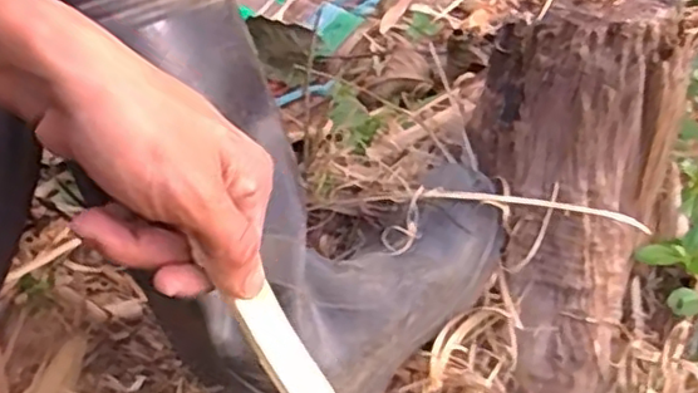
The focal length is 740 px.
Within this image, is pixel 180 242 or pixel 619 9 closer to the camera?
pixel 180 242

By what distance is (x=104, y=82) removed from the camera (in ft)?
0.97

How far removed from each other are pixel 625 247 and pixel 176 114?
1.270ft

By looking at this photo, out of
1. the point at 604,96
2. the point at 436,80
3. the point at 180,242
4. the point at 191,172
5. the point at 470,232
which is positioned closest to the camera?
the point at 191,172

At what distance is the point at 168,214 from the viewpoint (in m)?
0.30

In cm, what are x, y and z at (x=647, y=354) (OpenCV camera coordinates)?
(22.9, 12.1, 56.0)

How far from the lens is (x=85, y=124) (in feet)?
0.97

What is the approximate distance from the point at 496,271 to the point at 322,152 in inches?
7.16

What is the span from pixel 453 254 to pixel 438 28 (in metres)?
0.40

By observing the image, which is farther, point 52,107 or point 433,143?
point 433,143

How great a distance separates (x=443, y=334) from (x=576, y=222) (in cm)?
12.5

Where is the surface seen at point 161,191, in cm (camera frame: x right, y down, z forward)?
(-7.3, -0.2, 29.8)

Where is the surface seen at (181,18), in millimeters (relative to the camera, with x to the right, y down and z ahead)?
(-97, -103, 434)

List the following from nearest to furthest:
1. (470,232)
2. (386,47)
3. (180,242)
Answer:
(180,242) → (470,232) → (386,47)

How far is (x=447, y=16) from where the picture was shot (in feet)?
2.84

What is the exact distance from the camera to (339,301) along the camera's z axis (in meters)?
0.50

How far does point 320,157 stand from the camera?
24.78 inches

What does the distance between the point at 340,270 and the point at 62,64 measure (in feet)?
0.84

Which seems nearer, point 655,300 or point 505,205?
point 505,205

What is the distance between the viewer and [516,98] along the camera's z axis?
0.51m

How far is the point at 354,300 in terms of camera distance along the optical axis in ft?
1.64

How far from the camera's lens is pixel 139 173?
29.6cm
